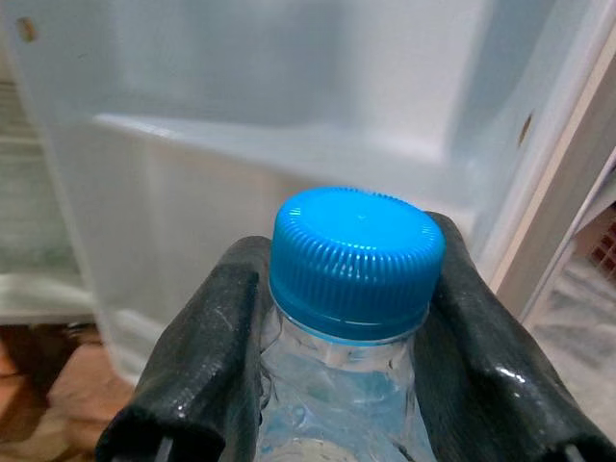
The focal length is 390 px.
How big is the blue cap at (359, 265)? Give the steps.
Physical span ≈ 2.9 cm
Edges: (272, 248), (436, 281)
Apparent span = √((436 - 272)² + (281 - 248)²) = 167 px
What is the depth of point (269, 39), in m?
0.27
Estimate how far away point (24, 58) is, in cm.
26.3
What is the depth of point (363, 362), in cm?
6.9
